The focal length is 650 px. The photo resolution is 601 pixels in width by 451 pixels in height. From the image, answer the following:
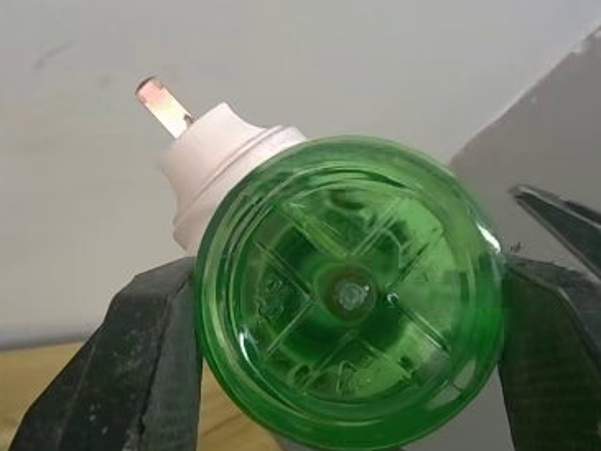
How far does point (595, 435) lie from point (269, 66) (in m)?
0.323

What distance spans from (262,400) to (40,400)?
3.3 cm

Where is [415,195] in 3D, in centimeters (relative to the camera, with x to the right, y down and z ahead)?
(1.6, -0.4, 9.3)

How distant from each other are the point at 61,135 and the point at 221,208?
0.241 meters

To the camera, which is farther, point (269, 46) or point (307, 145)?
point (269, 46)

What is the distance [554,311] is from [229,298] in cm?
4.3

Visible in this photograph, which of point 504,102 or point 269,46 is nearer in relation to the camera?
point 269,46

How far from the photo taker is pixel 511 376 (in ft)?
0.306

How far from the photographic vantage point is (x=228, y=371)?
9.2 centimetres

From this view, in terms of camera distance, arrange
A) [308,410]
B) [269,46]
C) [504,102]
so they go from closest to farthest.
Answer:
[308,410] < [269,46] < [504,102]

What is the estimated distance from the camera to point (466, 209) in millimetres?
91

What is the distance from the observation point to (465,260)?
0.091 meters

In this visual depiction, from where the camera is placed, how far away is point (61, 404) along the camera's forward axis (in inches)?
2.59

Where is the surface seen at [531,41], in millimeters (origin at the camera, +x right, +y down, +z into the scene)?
(196, -156, 553)

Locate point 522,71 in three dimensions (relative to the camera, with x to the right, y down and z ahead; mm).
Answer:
(205, -142, 601)

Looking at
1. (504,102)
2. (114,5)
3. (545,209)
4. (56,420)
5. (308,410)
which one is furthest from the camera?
(504,102)

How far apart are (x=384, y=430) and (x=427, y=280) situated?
2.2 cm

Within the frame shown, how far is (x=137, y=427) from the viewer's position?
2.43 inches

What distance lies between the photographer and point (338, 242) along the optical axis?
0.094 m

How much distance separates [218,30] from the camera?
32.0 centimetres

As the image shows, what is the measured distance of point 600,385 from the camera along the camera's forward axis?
0.065 metres

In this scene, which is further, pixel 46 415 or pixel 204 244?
pixel 204 244

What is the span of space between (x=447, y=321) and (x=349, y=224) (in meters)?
0.019
